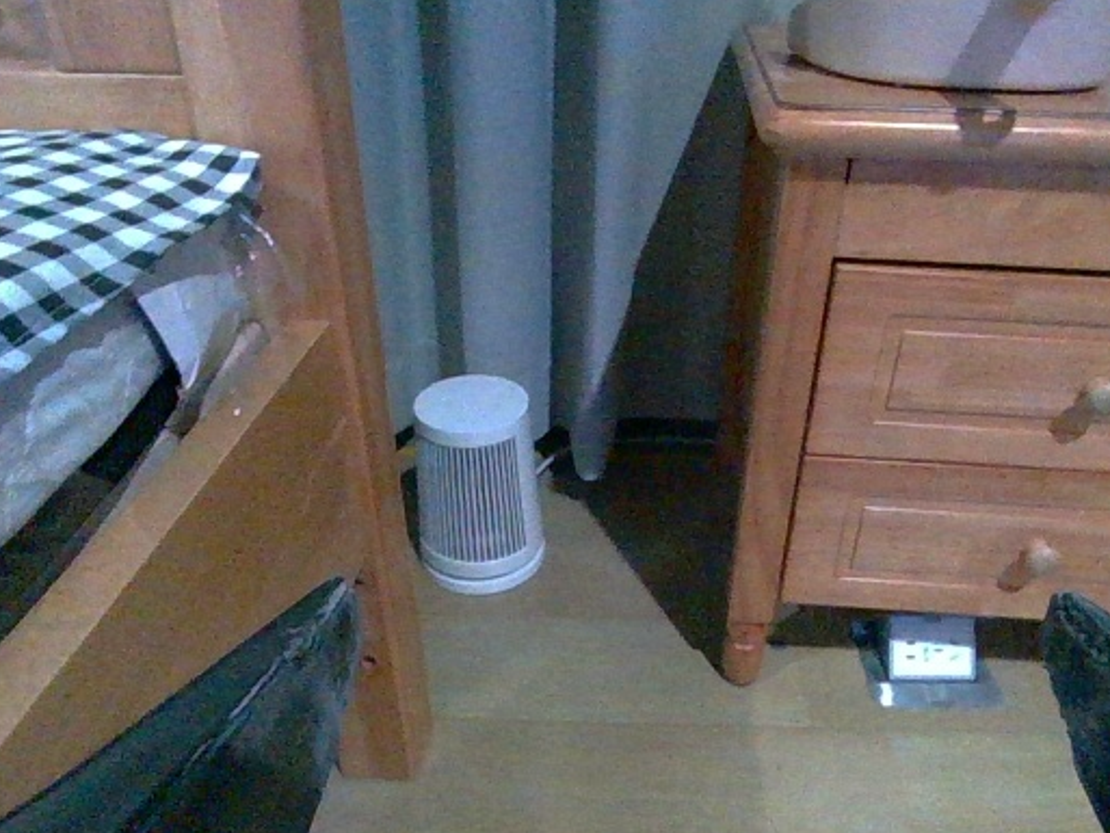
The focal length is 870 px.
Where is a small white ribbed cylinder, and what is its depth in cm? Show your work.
Pixel: (472, 481)
Endpoints: (475, 374), (486, 592)
Apparent size = √((486 − 475)² + (592 − 374)²) = 218 px
Actual size ≈ 22.3 cm
Distance = focal length × actual size / apparent size = 870 × 22.3 / 218 = 89.0 cm
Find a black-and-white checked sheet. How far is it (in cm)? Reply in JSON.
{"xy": [61, 230], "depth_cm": 30.7}
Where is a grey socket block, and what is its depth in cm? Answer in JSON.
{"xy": [929, 658], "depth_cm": 75.9}
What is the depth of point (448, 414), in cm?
83.3
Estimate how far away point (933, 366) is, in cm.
59.7
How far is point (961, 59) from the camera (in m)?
0.530
